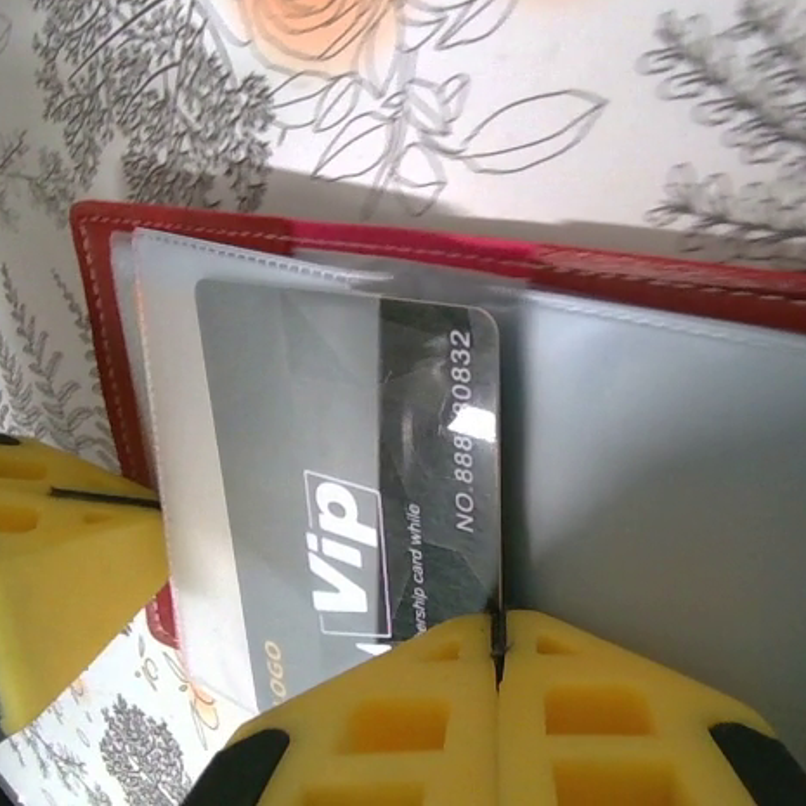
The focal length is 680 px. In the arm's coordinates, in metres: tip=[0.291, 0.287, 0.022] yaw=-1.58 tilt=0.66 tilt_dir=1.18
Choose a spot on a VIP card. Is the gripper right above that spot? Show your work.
VIP card: at (311, 494)
Spot straight below the gripper: (536, 614)
Error right in the image ≈ -0.031 m
Error up in the image ≈ 0.018 m
Image right, in the arm's axes = (cos(yaw), sin(yaw)) = (cos(-1.58), sin(-1.58)) = (-0.009, -1.000)
Image up, in the arm's axes = (-sin(yaw), cos(yaw)) = (1.000, -0.009)
Move = error right · image right + error up · image up = -0.031 · (-0.009, -1.000) + 0.018 · (1.000, -0.009) = (0.018, 0.031) m
Target = tip + move = (0.291, 0.287) + (0.018, 0.031) = (0.309, 0.318) m
Length of the move = √(0.018² + 0.031²) = 0.036 m
Lined up (within 0.02 m)? 0.036 ≥ 0.02, so no
